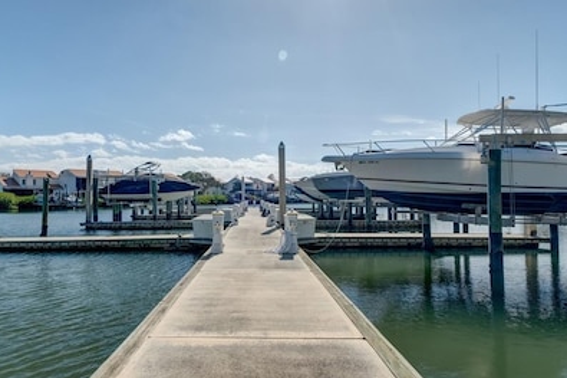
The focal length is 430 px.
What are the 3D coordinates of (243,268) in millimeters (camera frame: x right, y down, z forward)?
(-1040, 1987, 10762)

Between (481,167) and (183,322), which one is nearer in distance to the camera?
(183,322)

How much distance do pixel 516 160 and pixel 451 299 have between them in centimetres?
518

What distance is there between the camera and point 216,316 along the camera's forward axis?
21.1 ft

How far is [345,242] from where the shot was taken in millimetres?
20068

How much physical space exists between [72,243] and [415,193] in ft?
48.7

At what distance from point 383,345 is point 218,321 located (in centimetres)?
233

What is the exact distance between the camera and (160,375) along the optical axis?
13.9ft

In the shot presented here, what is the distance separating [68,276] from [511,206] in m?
14.6

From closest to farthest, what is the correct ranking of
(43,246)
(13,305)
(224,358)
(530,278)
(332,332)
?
(224,358)
(332,332)
(13,305)
(530,278)
(43,246)

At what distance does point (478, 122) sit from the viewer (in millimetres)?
15595

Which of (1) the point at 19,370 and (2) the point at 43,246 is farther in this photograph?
(2) the point at 43,246

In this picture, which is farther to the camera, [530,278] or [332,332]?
[530,278]

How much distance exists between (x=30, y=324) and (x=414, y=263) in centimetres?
1363

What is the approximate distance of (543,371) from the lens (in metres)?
7.38

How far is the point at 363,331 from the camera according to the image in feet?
19.0

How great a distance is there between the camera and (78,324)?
8.80 meters

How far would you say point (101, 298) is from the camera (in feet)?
36.0

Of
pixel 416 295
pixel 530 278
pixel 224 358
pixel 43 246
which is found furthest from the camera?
pixel 43 246

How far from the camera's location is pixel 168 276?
1402cm

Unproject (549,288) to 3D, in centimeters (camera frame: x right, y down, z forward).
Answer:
(799, 300, 1374)

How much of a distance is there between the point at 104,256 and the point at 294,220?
889 centimetres

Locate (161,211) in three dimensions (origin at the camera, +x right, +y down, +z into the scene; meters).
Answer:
(-12.34, 2.33, 42.29)
